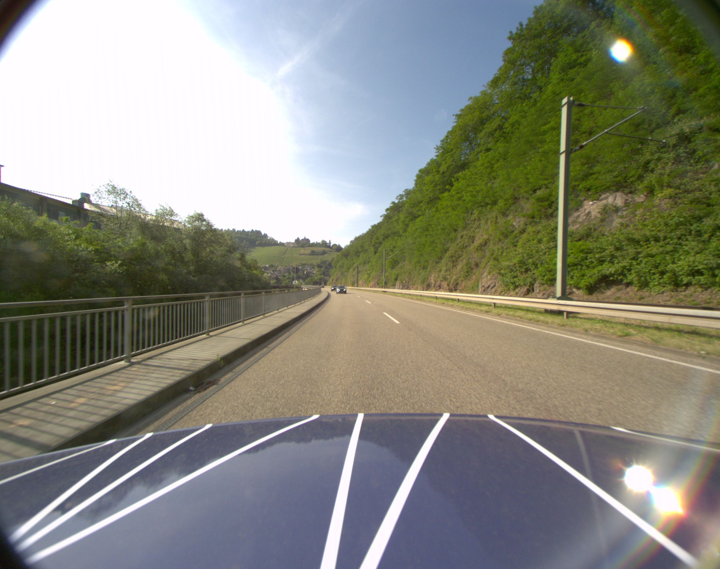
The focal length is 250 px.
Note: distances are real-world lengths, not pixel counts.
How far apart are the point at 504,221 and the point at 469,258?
20.3 feet

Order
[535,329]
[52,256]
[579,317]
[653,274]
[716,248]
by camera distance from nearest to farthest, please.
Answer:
[579,317]
[535,329]
[716,248]
[653,274]
[52,256]

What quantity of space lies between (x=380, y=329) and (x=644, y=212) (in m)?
16.5

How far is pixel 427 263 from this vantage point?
45.0m

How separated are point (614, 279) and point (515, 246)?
11010 millimetres

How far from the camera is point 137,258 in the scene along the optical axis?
2646 cm

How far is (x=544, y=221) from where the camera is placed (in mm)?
21587

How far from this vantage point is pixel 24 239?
1721cm

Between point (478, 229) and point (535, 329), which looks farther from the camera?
point (478, 229)

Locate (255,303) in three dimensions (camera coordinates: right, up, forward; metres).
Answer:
(-4.44, -0.67, 10.62)

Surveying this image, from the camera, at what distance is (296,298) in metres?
18.9

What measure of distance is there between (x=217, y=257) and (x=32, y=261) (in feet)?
89.2

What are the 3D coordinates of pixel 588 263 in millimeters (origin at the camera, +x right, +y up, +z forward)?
(13505, 1435, 15024)

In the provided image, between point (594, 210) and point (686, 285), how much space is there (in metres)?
8.07

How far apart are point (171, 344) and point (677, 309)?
59.4 ft

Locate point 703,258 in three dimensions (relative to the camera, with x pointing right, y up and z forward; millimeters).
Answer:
(13908, 1174, 10280)

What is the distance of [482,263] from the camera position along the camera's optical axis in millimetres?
29508

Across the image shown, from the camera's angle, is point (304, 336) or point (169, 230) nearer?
point (304, 336)

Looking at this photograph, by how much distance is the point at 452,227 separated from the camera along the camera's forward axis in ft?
124

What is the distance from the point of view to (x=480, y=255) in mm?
29621

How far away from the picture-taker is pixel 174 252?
33874 millimetres

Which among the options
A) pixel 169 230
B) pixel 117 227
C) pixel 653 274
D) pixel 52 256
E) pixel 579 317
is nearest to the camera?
pixel 579 317

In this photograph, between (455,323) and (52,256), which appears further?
(52,256)
